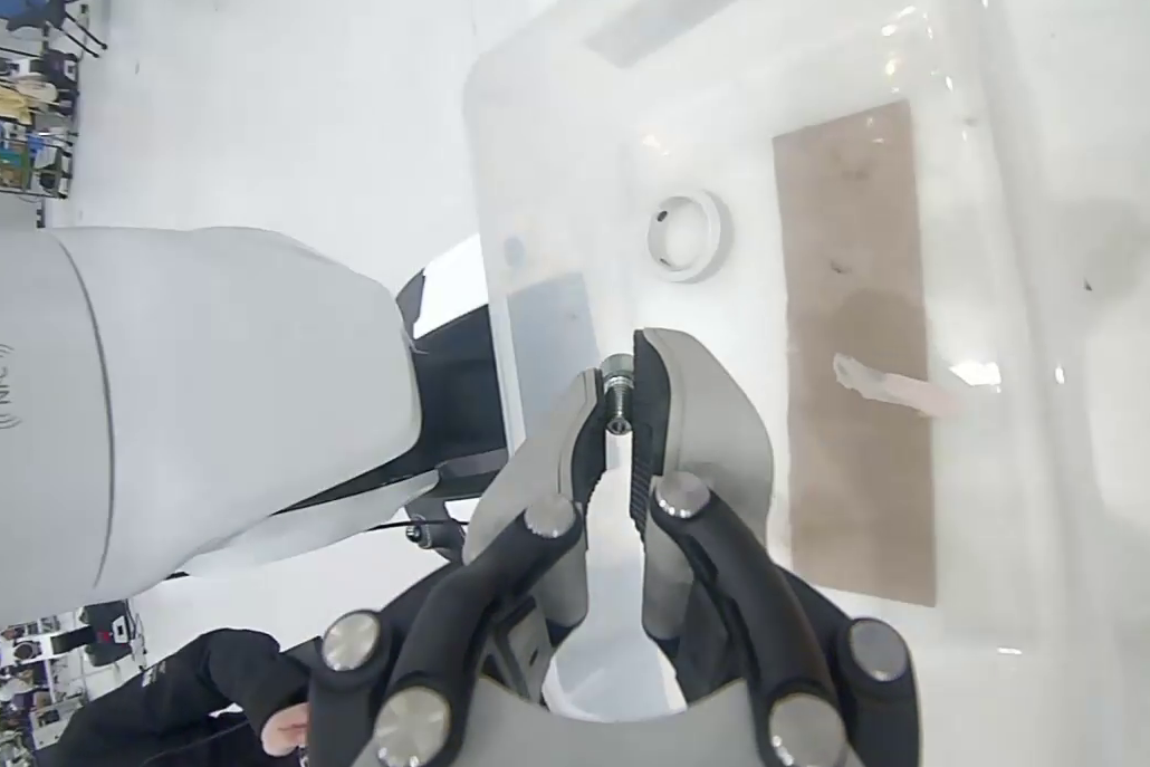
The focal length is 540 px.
Prompt: what length is the brown cardboard sheet at (861, 460)
Report lengths in inches.
Response: around 8.5in

Prompt: From the camera, how far is the brown cardboard sheet at (861, 460)? Report lengths in inches.
Response: around 9.5in

